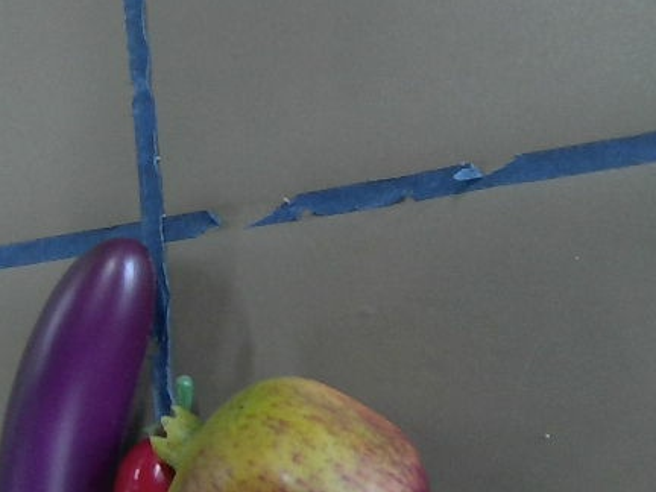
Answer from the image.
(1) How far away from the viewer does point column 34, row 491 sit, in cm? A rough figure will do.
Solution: Around 24 cm.
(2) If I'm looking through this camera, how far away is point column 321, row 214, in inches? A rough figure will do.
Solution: 10 in.
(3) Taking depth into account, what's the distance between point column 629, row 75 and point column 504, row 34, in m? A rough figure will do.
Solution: My estimate is 0.04 m.
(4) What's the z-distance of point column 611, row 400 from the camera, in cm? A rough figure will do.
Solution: The camera is 23 cm from point column 611, row 400.
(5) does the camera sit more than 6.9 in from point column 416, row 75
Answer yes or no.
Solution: Yes
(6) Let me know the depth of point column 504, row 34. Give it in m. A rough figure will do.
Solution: It's about 0.25 m away.
